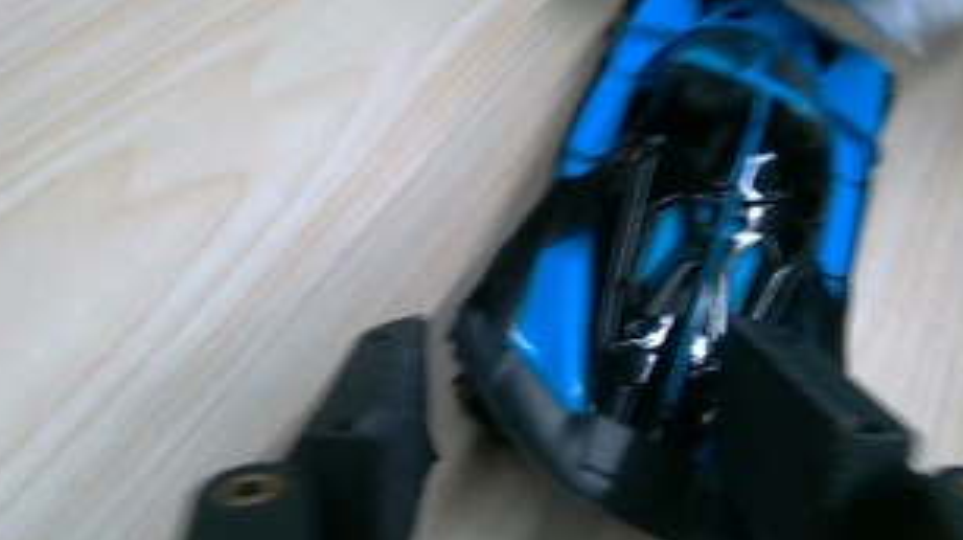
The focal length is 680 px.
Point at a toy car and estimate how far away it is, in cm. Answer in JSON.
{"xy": [691, 224], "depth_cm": 10.6}
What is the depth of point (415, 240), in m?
0.144
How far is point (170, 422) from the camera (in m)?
0.119
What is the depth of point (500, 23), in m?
0.177
